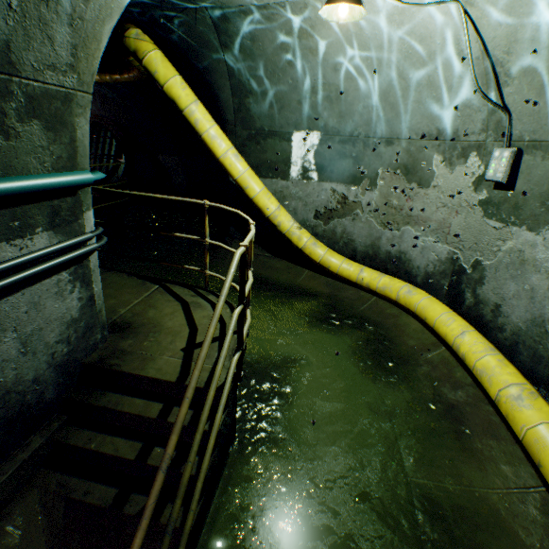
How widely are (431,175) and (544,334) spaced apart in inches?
109

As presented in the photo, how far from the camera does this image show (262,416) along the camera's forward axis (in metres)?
3.63

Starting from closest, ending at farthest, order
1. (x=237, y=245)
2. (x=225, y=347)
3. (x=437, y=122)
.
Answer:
(x=225, y=347)
(x=437, y=122)
(x=237, y=245)

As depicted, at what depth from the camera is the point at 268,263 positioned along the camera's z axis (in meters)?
7.13

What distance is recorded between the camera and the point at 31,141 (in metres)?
1.96

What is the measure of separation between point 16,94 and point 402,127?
5.03 m

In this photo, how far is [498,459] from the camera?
3010 mm

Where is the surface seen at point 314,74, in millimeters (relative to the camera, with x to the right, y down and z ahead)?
(693, -3493, 5131)

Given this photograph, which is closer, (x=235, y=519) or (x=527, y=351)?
(x=235, y=519)

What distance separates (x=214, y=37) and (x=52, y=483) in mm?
6185

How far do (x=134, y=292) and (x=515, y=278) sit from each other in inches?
192

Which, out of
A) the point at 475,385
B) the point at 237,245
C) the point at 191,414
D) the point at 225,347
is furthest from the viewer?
the point at 237,245

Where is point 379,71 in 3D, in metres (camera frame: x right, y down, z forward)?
(1.63, -3.15, 4.56)

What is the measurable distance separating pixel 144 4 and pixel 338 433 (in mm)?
6367

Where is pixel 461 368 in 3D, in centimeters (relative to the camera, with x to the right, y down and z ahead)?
(252, 125, 408)

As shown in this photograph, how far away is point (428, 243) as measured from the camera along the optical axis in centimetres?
508

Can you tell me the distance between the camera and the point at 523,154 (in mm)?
3471

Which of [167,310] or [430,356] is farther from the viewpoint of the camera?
[430,356]

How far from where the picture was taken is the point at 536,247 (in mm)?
3400

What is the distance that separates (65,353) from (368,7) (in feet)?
17.0

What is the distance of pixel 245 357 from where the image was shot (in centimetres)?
457

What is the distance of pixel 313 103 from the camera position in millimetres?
5589

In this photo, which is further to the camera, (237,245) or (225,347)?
(237,245)
